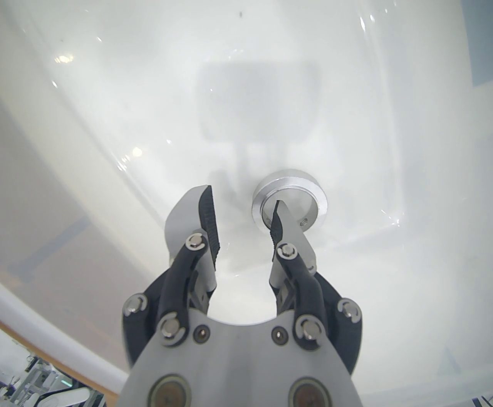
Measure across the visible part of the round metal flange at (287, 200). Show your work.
Physical span: about 4.8 cm
Edges: (252, 201), (326, 199)
Apparent span = sqrt((326 - 252)^2 + (201 - 199)^2) = 74 px
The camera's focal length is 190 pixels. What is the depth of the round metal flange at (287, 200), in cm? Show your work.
Distance from the camera = focal length * physical span / apparent span = 190 * 4.8 / 74 = 12.3 cm
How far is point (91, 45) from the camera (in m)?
0.097
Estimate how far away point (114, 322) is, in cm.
14.5
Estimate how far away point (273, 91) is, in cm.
10.2
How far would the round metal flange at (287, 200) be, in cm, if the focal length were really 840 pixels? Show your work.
Distance from the camera = focal length * physical span / apparent span = 840 * 4.8 / 74 = 54.5 cm
